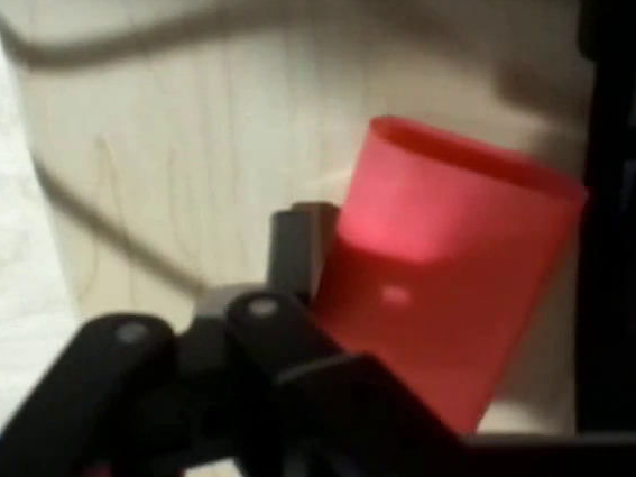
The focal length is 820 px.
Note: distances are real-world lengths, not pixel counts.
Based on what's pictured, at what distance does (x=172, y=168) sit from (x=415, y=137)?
0.170 ft

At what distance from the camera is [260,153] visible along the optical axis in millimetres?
165

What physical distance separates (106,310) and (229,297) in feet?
0.127

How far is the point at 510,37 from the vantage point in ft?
0.500

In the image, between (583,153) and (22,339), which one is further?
(22,339)

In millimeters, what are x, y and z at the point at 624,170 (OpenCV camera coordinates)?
(56, -13, 150)

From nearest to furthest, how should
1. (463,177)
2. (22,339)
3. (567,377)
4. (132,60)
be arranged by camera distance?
1. (463,177)
2. (132,60)
3. (567,377)
4. (22,339)

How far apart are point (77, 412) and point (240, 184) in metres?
0.076

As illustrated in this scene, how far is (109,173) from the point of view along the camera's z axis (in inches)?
6.62

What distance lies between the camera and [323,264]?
0.487 ft

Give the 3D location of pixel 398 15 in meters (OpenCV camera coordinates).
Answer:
(0.015, -0.042, 0.151)

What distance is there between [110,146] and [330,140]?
44mm

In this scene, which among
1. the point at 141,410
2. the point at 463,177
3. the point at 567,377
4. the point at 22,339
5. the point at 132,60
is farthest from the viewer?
the point at 22,339

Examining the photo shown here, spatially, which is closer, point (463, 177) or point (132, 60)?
point (463, 177)

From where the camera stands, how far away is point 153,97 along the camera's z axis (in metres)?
0.161

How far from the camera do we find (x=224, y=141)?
16.4 cm

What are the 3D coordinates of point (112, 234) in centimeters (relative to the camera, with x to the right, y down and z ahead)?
(-4.3, -0.1, 17.4)

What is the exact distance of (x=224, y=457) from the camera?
12.3 cm

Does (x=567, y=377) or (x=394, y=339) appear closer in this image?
(x=394, y=339)

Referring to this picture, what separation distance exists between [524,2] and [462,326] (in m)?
0.060

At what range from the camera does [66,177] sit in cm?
16.9

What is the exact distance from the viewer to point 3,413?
0.292 m

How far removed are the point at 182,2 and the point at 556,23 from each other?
70mm
